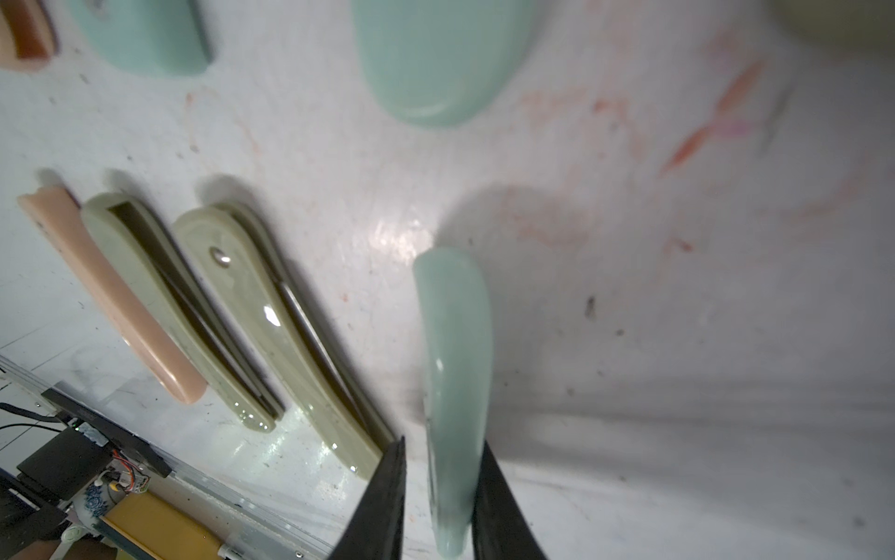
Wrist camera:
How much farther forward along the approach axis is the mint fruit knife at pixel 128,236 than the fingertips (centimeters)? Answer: For the fingertips to be even with the mint fruit knife at pixel 128,236, the arm must advance 2.1 centimeters.
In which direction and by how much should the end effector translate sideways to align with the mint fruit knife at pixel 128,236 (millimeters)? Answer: The TCP must translate sideways to align with the mint fruit knife at pixel 128,236, by 87 millimeters left.
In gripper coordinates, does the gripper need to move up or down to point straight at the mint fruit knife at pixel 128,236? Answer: In the gripper frame, the vertical direction toward the mint fruit knife at pixel 128,236 is up.
